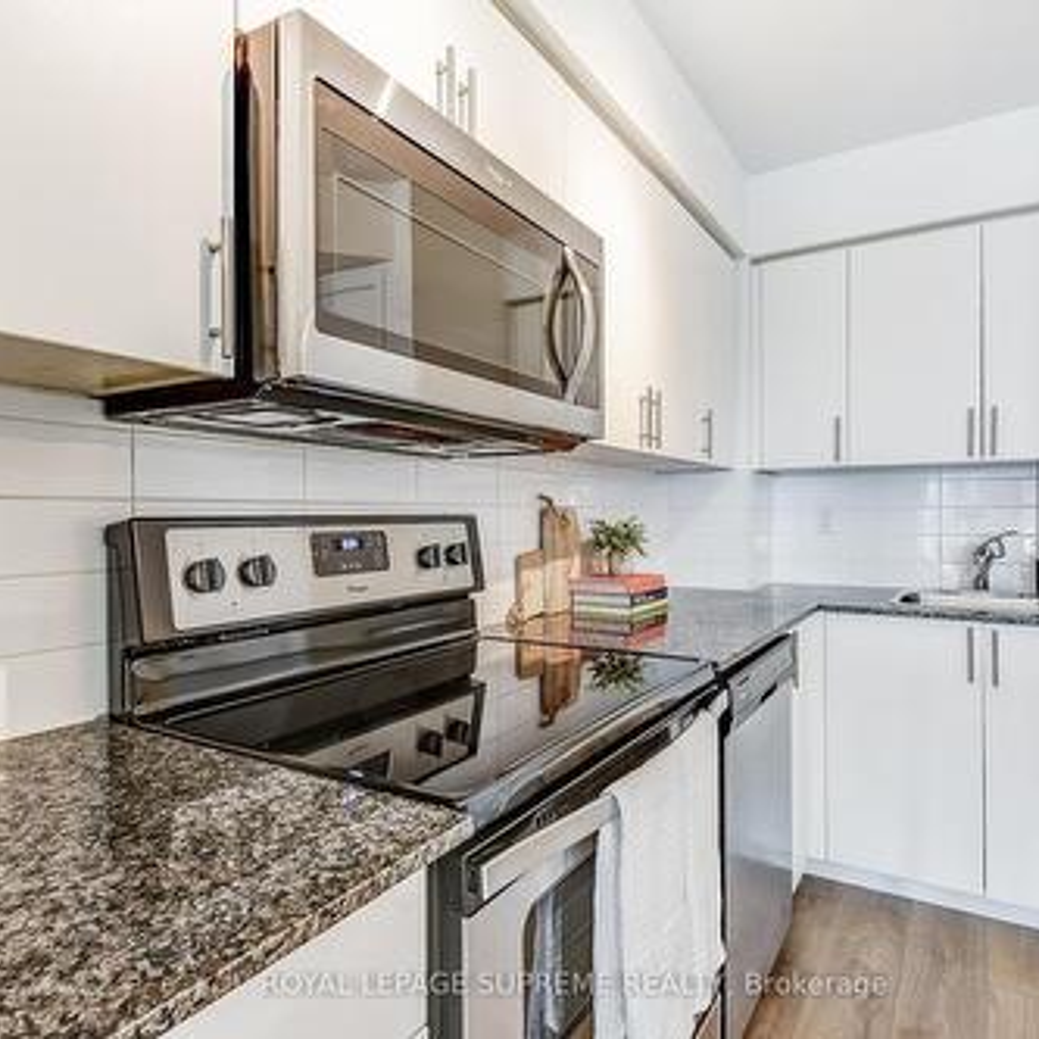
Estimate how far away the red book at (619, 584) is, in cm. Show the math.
Edges: (572, 584), (667, 584)
Physical size ≈ 25.3 cm
Apparent size = 667 - 572 = 95 px
Focal length ≈ 760 px
Distance from the camera = focal length · physical size / apparent size = 760 · 25.3 / 95 = 202.4 cm
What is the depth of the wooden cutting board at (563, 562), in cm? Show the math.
Edges: (559, 503), (559, 613)
Physical size ≈ 31.1 cm
Apparent size = 613 - 503 = 110 px
Distance from the camera = focal length · physical size / apparent size = 760 · 31.1 / 110 = 214.9 cm
